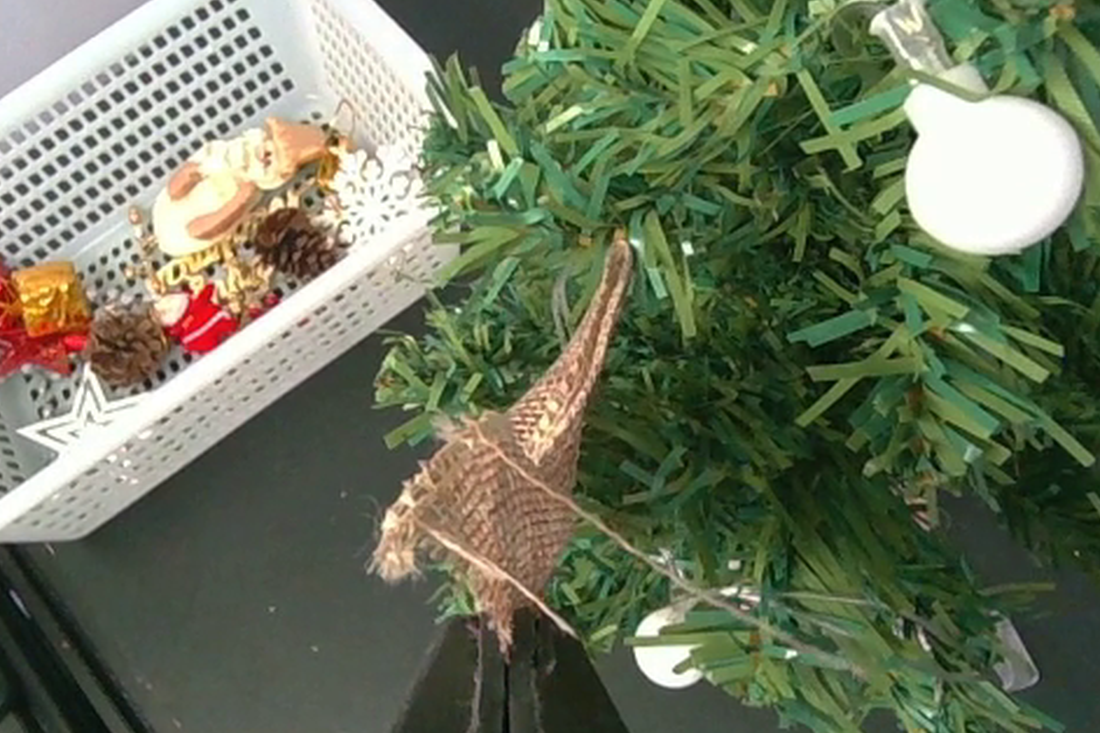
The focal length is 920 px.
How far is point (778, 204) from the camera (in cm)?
14.4
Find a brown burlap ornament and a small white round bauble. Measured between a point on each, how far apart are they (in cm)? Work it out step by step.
Brown burlap ornament: at (484, 500), depth: about 10.4 cm
Small white round bauble: at (993, 178), depth: about 8.8 cm
Difference across the image: about 6.0 cm
Depth difference = 10.4 - 8.8 = 1.6 cm
Straight-line distance = sqrt(difference across the image^2 + depth difference^2) = sqrt(6.0^2 + 1.6^2) = 6.2 cm
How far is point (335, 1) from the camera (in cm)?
51.9
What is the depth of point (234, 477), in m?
0.51
